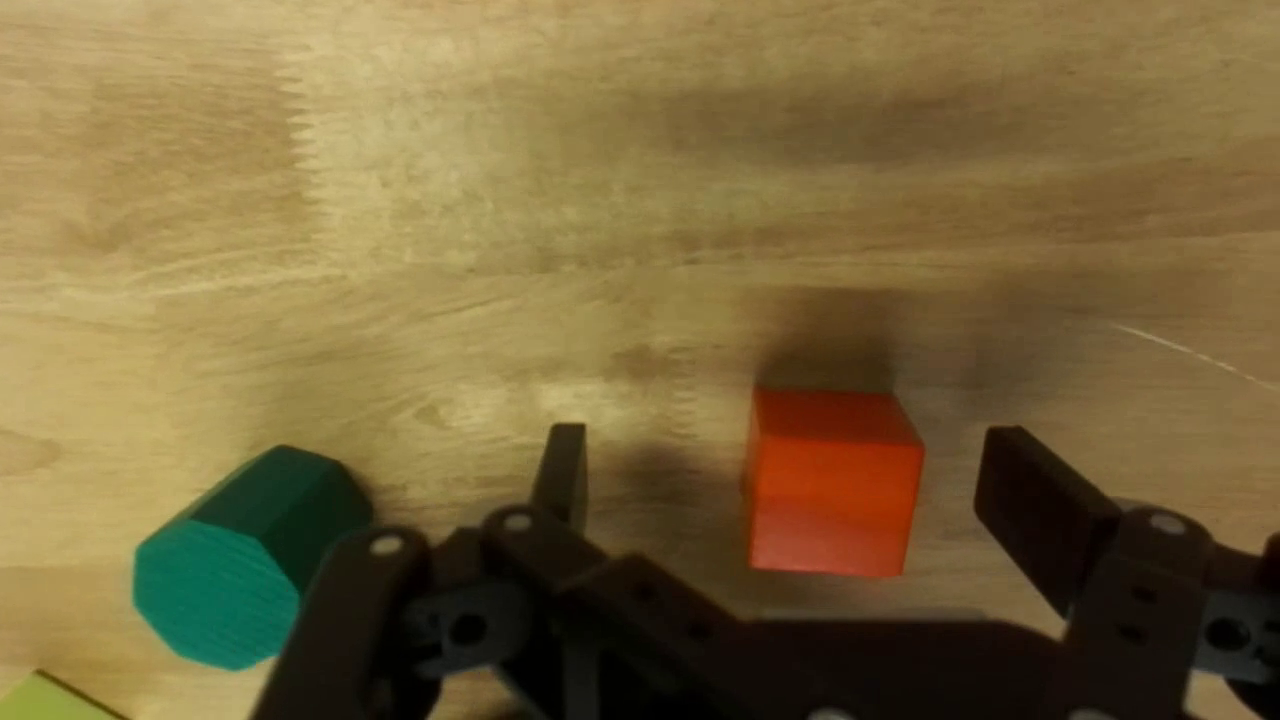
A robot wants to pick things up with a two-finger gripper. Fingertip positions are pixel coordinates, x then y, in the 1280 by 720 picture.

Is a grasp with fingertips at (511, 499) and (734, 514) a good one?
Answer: No

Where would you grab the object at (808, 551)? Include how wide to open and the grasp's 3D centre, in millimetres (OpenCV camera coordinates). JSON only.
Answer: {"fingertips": [[697, 450], [937, 462]], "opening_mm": 55, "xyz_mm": [40, 21, 170]}

